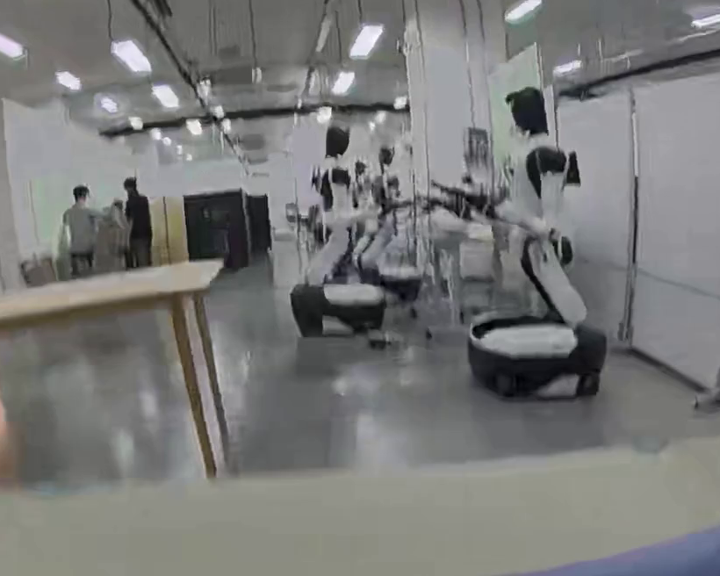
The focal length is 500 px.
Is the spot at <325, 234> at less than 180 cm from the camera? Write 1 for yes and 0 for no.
0

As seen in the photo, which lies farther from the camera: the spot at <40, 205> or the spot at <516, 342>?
spot at <40, 205>

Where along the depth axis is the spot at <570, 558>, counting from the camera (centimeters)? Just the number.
63

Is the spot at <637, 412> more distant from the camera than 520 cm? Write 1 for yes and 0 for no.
0

